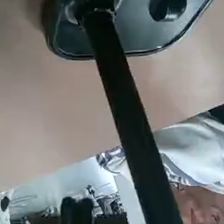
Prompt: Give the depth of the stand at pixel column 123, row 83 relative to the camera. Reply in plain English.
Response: The stand at pixel column 123, row 83 has a depth from the camera of 19.7 centimeters.

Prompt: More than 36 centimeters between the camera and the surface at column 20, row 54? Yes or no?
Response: No.

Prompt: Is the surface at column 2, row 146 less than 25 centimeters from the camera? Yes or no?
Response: No.

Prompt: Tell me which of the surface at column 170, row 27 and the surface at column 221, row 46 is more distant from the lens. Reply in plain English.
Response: Out of the surface at column 170, row 27 and the surface at column 221, row 46, the one further from the camera is the surface at column 221, row 46.

